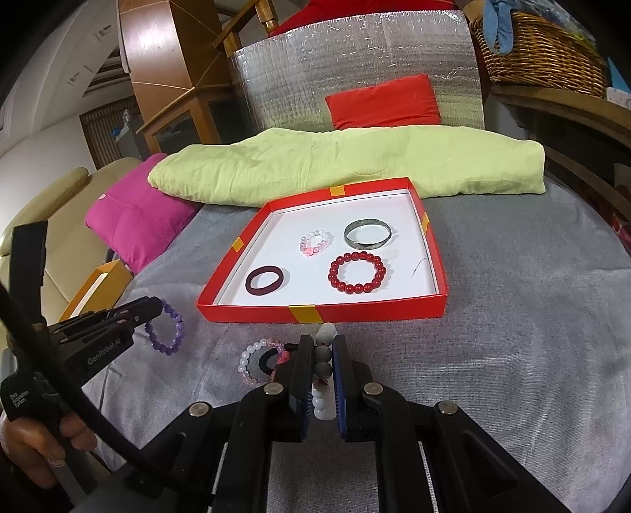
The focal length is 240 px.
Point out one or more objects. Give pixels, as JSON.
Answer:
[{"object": "white bead bracelet", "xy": [323, 378]}]

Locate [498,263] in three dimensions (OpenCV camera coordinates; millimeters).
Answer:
(203, -16, 221)

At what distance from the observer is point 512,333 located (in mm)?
158

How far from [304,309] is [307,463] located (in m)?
0.131

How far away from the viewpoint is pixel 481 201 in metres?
0.328

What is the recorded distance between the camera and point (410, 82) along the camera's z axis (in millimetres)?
618

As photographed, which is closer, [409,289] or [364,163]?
[409,289]

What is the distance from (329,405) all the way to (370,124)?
891 mm

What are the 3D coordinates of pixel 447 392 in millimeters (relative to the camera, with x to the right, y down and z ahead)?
(93, 84, 145)

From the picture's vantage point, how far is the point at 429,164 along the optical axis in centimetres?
36.3

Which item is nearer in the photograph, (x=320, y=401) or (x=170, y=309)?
(x=320, y=401)

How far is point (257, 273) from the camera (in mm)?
308

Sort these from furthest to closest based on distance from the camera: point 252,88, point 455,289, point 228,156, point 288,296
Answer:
1. point 252,88
2. point 228,156
3. point 288,296
4. point 455,289

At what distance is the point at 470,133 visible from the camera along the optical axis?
0.347 metres

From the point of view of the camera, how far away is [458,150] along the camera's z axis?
343 mm

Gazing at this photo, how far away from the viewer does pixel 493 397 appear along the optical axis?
0.128m

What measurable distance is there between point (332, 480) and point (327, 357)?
0.318 ft
